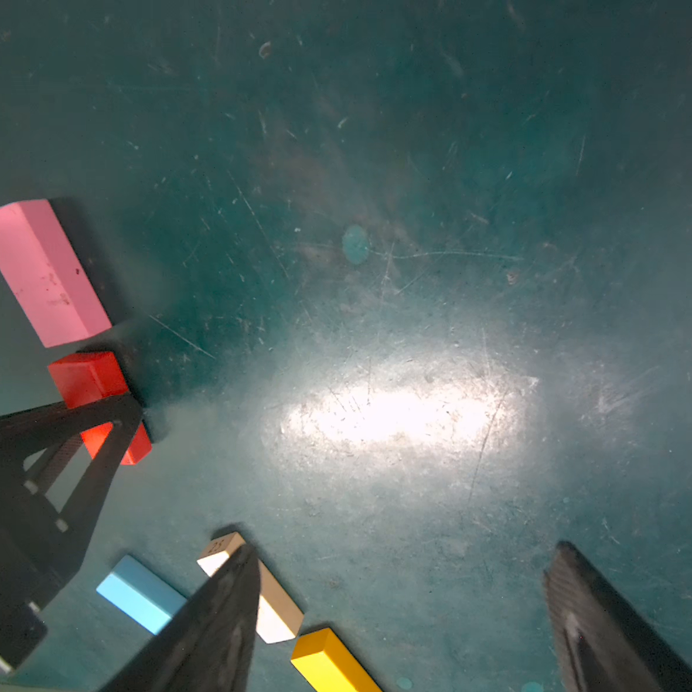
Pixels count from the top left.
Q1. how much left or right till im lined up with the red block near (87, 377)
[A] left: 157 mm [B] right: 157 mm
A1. A

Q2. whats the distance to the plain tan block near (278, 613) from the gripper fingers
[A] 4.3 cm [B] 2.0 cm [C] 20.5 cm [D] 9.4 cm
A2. C

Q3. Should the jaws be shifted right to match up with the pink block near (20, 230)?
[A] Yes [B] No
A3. B

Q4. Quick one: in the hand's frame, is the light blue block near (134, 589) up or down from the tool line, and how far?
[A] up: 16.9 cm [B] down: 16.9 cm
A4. B

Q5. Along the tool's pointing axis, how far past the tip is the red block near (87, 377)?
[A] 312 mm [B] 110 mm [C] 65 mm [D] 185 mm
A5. B

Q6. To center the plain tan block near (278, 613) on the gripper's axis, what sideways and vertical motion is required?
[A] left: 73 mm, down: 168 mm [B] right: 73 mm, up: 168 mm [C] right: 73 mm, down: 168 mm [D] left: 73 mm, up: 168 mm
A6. A

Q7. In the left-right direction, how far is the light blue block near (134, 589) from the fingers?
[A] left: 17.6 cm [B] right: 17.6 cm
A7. A

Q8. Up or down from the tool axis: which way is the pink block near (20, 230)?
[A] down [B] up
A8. B

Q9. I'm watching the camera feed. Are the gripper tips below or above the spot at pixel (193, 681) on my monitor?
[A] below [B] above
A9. B

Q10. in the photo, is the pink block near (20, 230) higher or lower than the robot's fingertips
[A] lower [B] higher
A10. B

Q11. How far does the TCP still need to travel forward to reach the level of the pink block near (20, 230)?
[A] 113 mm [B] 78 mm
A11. A

